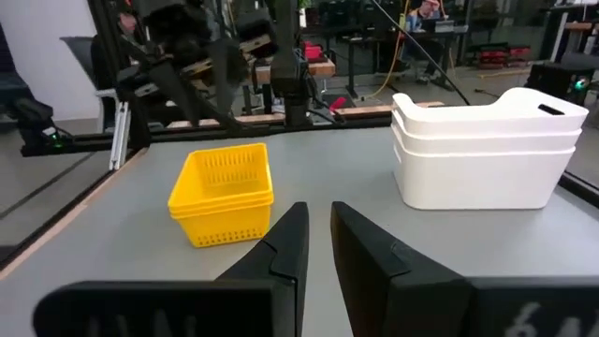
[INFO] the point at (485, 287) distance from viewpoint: 3.6cm
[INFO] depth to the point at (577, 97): 262.4cm
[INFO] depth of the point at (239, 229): 34.6cm
